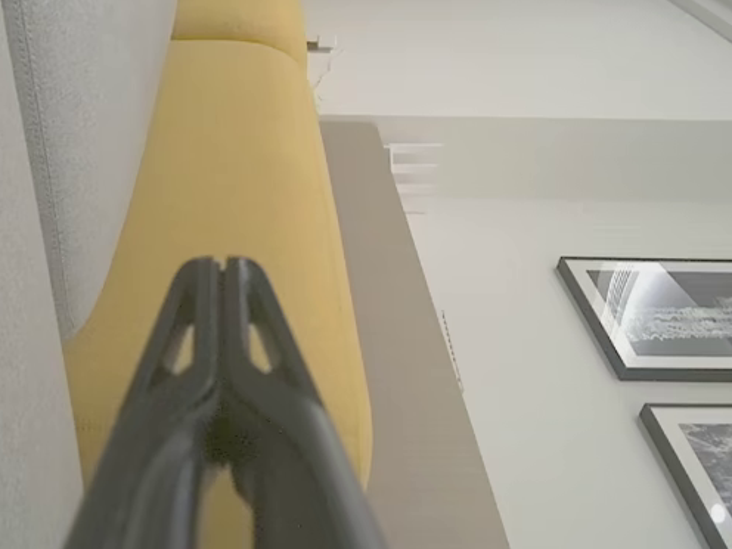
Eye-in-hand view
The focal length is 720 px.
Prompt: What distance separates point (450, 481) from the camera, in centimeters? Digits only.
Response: 115

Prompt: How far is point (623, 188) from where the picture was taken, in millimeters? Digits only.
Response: 2361

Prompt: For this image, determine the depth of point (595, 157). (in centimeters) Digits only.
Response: 228

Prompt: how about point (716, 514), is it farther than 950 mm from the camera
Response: Yes

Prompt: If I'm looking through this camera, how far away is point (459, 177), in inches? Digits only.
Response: 88

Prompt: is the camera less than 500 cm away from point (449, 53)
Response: Yes

